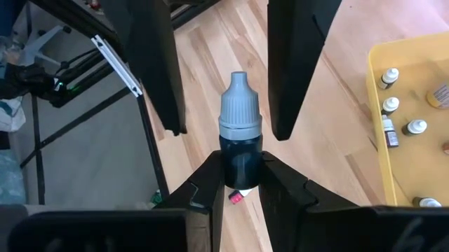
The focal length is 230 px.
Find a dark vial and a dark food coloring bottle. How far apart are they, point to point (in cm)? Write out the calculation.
Dark vial: at (240, 151), depth ≈ 8.8 cm
Dark food coloring bottle: at (240, 117), depth ≈ 8.5 cm
Gap across the image ≈ 1.3 cm
Depth gap = 8.8 - 8.5 = 0.3 cm
Straight-line distance = √(gap across the image² + depth gap²) = √(1.3² + 0.3²) = 1.3 cm
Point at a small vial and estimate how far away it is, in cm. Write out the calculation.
Location: (390, 76)
Opposite edges: (380, 88), (396, 69)
Apparent size = √((396 - 380)² + (88 - 69)²) = 25 px
True size ≈ 3.6 cm
Distance from the camera = focal length × true size / apparent size = 230 × 3.6 / 25 = 33.1 cm
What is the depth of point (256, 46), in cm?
45.2
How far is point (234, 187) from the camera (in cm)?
9.5
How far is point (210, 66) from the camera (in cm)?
48.3
